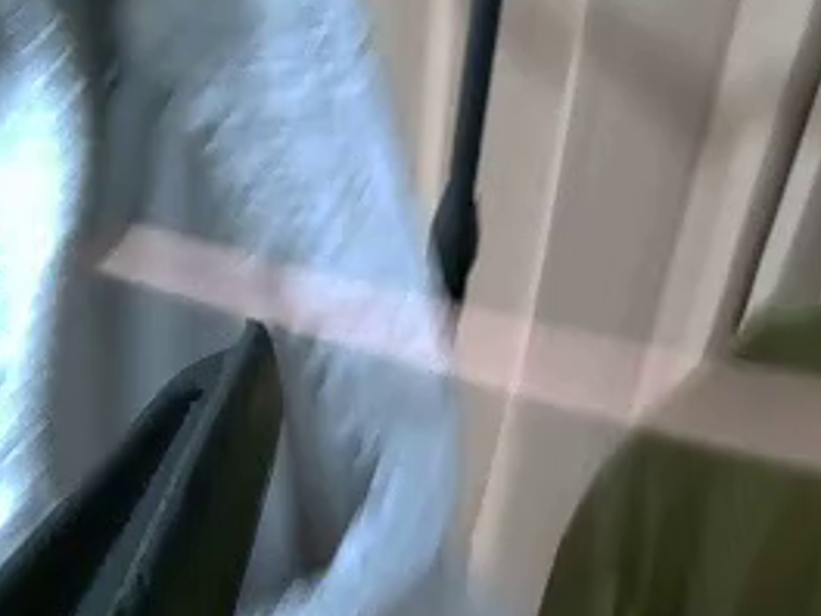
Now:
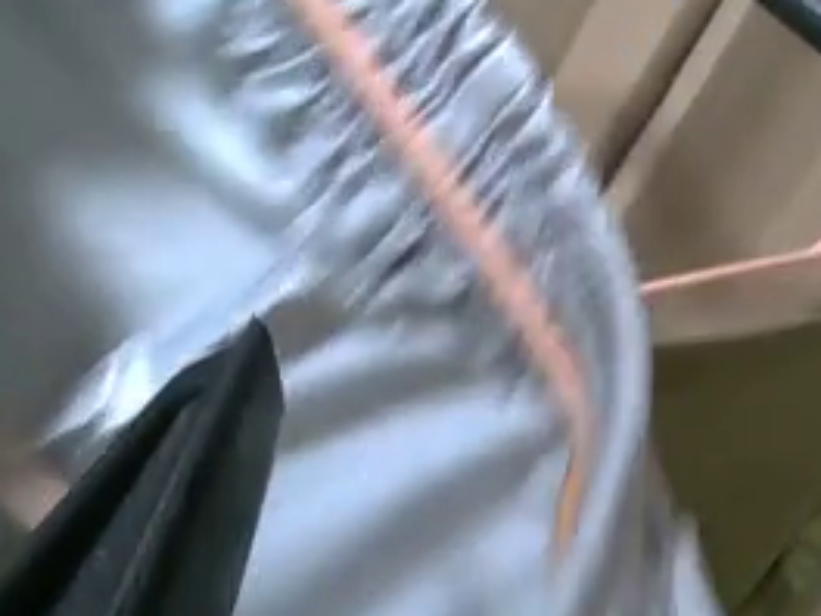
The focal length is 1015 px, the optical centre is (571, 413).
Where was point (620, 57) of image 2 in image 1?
[790, 37]
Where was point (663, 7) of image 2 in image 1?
out of view
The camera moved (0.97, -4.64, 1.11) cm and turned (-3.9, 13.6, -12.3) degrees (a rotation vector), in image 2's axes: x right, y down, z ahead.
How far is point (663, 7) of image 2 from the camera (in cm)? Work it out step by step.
Same point in image 1: out of view, so can't triangulate
Depth: about 70.4 cm
